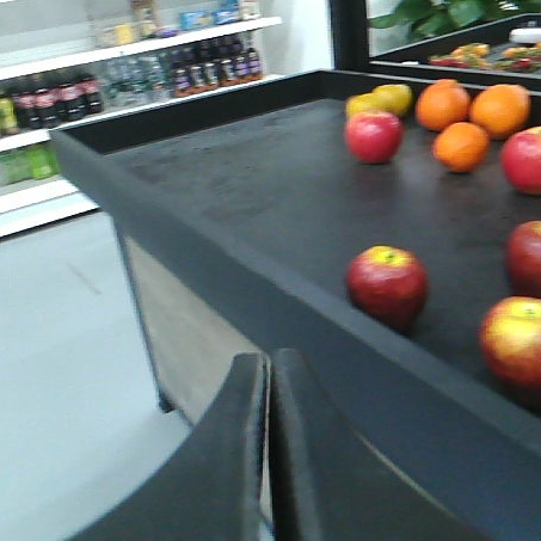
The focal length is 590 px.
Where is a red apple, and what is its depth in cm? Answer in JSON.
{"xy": [538, 155], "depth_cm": 80.2}
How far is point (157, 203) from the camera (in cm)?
81.0
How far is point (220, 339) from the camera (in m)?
0.99
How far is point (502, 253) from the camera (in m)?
0.70
